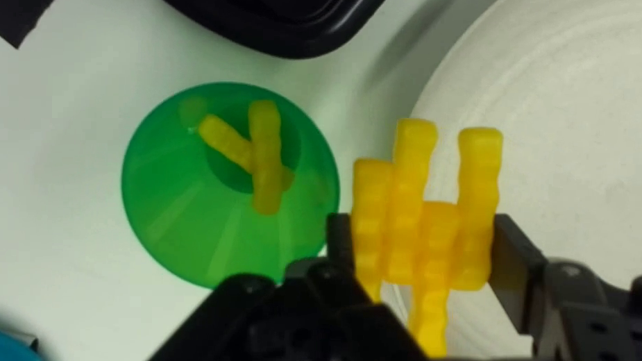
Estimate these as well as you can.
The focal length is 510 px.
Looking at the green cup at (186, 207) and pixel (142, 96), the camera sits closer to the green cup at (186, 207).
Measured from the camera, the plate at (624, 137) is 10.0 inches away.
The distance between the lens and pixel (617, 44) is 9.5 inches.
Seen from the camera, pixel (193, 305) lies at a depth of 11.1 inches.
